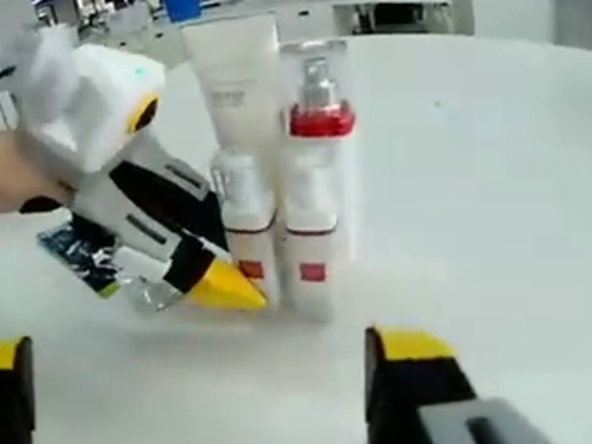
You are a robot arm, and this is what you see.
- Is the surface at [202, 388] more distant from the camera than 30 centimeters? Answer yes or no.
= No
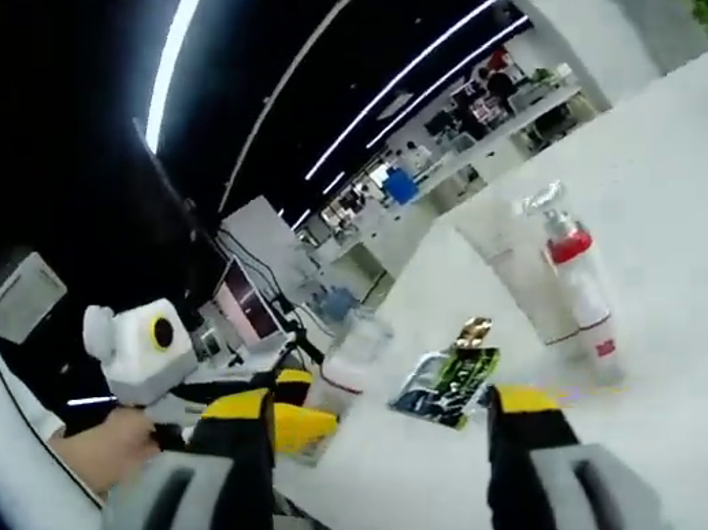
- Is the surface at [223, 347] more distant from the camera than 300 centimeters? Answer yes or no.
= No
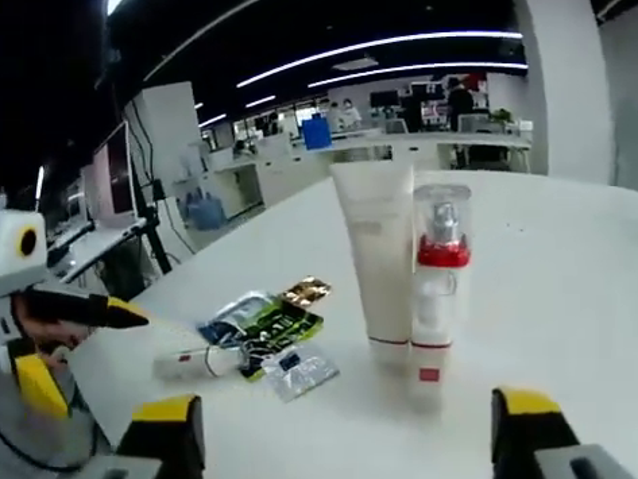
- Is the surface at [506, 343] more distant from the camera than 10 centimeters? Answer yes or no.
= Yes
